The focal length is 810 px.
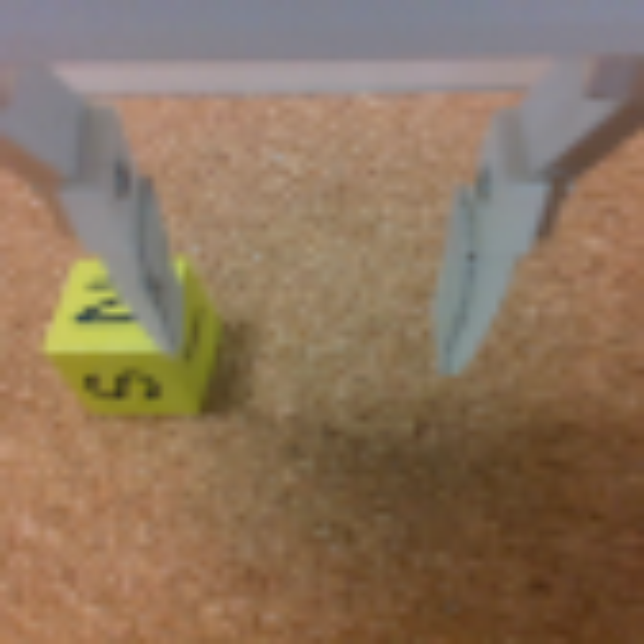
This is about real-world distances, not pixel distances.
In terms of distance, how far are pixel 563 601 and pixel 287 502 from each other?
74mm

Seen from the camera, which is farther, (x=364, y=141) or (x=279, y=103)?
(x=279, y=103)

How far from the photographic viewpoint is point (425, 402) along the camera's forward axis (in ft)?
0.756

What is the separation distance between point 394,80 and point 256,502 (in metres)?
0.176

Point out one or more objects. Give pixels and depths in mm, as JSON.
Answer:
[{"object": "yellow block", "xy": [134, 348], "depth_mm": 217}]

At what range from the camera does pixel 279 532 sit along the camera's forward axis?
0.213m

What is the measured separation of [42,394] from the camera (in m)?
0.253

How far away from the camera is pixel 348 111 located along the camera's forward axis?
312mm

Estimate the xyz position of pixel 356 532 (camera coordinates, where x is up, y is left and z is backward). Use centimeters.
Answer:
(-5.5, -0.7, -21.0)

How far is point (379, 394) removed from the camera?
0.234 meters

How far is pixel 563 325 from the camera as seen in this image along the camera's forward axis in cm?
23.9

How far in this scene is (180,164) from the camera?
12.15 inches

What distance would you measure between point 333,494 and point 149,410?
6.1 cm

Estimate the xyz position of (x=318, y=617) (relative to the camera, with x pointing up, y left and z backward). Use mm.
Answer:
(-72, 3, -199)

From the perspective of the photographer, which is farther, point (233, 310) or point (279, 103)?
point (279, 103)

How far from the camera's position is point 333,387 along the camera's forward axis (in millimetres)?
238

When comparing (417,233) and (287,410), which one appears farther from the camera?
(417,233)

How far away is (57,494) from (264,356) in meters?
0.071
